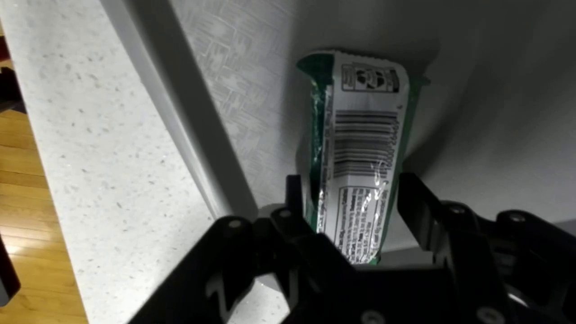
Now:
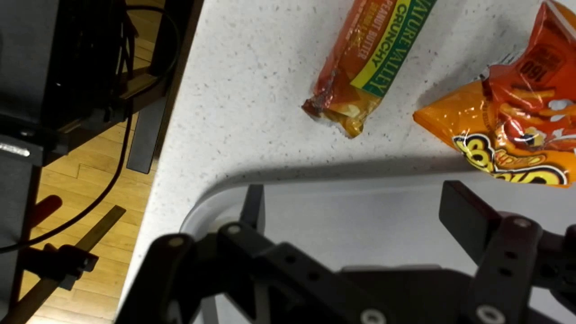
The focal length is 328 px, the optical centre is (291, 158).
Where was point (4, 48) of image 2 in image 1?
out of view
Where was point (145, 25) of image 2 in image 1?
out of view
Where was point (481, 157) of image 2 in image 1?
out of view
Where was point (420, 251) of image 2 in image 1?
out of view
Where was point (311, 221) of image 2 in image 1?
out of view
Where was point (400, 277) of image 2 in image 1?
on the gripper
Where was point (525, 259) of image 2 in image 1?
on the gripper
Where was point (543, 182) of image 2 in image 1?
out of view
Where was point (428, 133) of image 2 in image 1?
out of view
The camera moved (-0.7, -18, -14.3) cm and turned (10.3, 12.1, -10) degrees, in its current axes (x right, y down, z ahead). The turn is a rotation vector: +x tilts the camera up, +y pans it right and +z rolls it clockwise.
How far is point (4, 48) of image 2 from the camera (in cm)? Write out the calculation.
Same point in image 1: out of view, so can't triangulate
Depth ≈ 23.6 cm
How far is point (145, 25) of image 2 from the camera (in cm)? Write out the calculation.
Same point in image 1: out of view, so can't triangulate
Depth ≈ 99.8 cm
